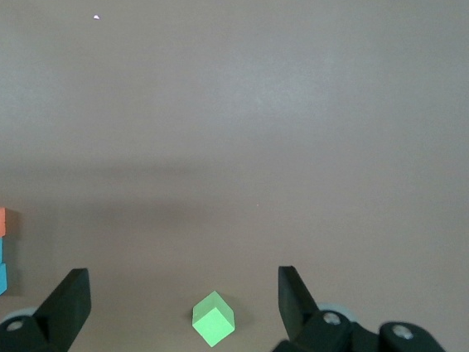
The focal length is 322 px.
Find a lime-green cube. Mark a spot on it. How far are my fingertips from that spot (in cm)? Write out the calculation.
Where the fingertips would meet: pixel (184, 271), depth ≈ 16.4 cm
Lime-green cube: pixel (213, 320), depth ≈ 60.8 cm
Forward = object depth − fingertip depth = 60.8 − 16.4 = 44.4 cm
Right of the fingertips ≈ 2.5 cm
Down from the fingertips ≈ 25.6 cm
Distance = √(forward² + right² + down²) = √(44.4² + 2.5² + 25.6²) = 51.3 cm
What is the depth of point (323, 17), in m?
0.598
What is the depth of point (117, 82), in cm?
62.6
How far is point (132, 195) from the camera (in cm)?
64.8
